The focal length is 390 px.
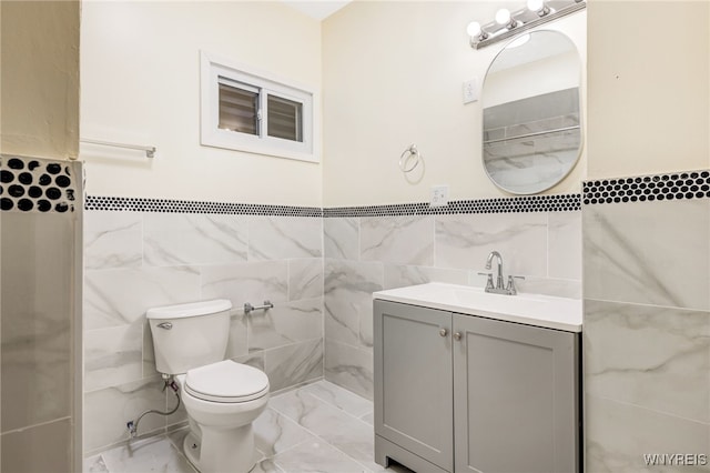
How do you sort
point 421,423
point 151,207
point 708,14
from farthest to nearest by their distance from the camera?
point 151,207, point 421,423, point 708,14

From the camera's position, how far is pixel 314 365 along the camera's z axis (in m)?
2.91

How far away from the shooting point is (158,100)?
2.21 m

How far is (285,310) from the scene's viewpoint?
2738mm

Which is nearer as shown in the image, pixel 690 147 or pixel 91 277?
pixel 690 147

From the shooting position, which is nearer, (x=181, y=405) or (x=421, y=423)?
(x=421, y=423)

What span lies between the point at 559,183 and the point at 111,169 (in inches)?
87.5

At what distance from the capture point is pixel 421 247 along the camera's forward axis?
7.64ft

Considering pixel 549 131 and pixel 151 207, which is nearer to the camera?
pixel 549 131

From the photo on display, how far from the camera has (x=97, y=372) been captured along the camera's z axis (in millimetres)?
1991

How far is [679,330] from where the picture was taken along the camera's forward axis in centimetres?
108

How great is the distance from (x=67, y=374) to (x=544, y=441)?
143 centimetres

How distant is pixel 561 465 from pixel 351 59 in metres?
2.59

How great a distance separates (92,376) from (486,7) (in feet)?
9.08

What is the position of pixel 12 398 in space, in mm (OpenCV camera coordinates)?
(-408, 193, 465)

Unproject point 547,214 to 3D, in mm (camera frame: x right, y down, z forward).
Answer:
(891, -100, 1806)

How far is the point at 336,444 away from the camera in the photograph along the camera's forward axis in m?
2.08

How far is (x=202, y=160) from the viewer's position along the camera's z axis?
2.38 meters

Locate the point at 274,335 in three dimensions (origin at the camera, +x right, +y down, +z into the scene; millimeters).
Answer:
(-553, 683, 2682)

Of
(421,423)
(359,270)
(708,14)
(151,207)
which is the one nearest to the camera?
(708,14)

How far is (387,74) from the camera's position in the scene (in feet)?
8.32

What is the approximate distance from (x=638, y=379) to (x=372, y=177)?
183cm

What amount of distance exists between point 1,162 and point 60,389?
287mm
